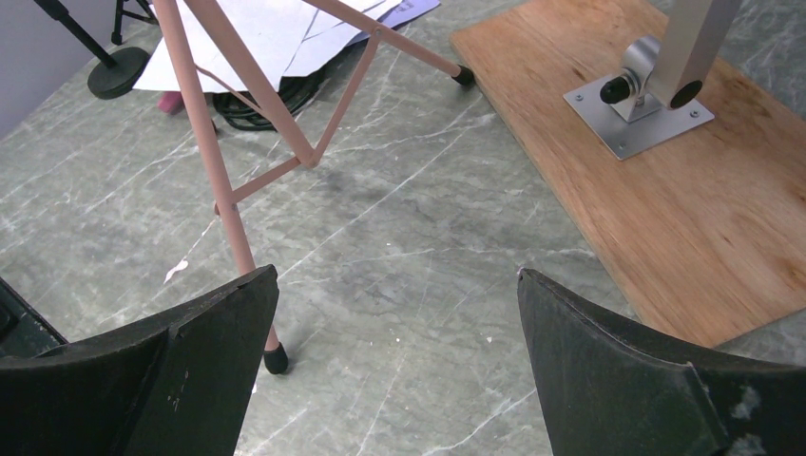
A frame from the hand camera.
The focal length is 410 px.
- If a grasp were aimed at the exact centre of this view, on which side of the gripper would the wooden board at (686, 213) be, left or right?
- right
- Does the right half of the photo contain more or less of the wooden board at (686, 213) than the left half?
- more
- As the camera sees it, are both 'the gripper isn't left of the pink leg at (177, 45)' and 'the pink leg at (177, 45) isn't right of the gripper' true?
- yes
